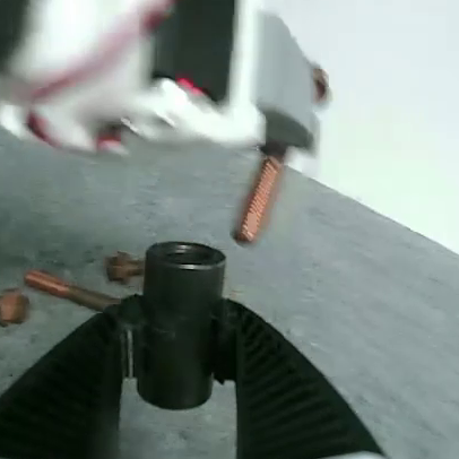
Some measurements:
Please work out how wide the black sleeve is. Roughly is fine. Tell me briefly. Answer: Maybe 1 inch.
